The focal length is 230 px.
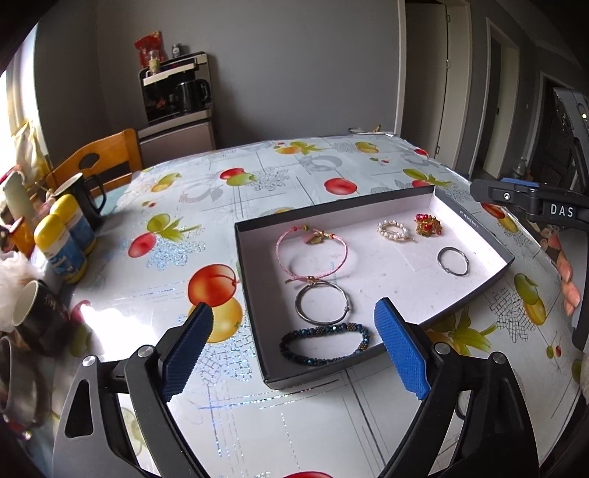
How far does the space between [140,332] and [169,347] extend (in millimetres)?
168

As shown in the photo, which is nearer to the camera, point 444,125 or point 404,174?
point 404,174

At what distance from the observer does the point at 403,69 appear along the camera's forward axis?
113.0cm

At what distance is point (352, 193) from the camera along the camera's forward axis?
35.2 cm

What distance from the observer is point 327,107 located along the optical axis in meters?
1.272

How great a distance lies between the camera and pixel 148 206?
1.207ft

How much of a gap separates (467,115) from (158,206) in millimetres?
2503

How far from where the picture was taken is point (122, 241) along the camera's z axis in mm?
294

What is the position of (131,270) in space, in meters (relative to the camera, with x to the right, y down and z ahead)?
(-0.222, 0.038, 0.248)

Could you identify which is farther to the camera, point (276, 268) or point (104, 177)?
point (104, 177)

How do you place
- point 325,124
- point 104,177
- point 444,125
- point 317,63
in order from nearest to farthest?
point 104,177
point 317,63
point 325,124
point 444,125

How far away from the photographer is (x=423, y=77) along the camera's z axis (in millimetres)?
1433

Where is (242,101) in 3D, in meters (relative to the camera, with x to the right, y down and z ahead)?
(-0.312, -0.836, 1.126)

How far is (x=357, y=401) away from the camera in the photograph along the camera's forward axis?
0.138m

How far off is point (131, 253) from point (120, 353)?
0.525ft

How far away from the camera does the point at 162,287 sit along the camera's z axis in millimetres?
229

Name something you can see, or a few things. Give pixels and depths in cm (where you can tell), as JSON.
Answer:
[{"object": "silver bangle", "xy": [323, 302]}, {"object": "white floor", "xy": [423, 288], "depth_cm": 20.7}, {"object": "pink cord bracelet", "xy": [311, 253]}, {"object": "silver ring bracelet", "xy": [453, 261]}, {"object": "pearl ring clip", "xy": [393, 231]}, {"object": "wooden chair", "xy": [99, 161]}]

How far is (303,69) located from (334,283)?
137.7cm
